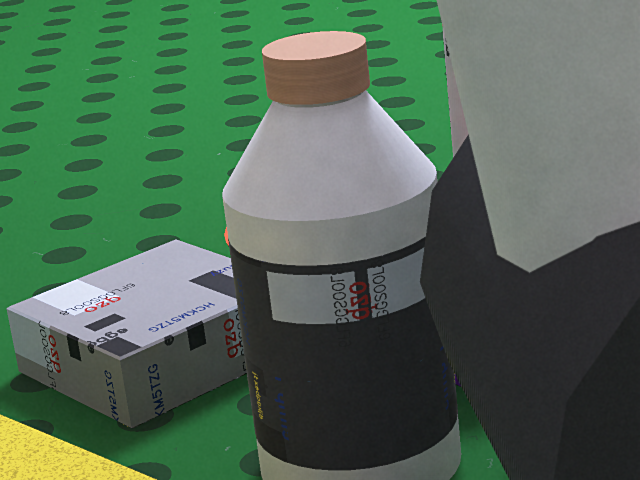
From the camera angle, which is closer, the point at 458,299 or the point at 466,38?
the point at 466,38

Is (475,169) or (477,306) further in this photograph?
(475,169)

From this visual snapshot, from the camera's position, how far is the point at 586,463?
0.268 metres

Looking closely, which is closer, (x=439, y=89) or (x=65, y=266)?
(x=65, y=266)

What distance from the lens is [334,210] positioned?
1.480 ft

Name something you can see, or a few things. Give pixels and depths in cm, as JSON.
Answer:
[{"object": "box", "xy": [135, 333], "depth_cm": 55.9}]

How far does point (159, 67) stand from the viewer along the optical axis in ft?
3.253

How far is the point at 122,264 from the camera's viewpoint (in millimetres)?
620

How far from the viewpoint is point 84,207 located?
0.768 meters

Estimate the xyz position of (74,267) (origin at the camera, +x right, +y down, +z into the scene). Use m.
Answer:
(-0.105, 0.012, 0.697)

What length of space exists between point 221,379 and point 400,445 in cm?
11.1

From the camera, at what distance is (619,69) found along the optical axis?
0.266m

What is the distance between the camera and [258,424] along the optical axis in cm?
49.6

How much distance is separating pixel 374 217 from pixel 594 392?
0.639 feet

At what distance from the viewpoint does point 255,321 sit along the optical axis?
47.6 centimetres

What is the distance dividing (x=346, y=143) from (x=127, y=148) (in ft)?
1.329

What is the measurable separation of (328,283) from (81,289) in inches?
6.68

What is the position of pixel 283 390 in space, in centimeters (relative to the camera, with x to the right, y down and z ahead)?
(-1.1, 4.4, 47.7)
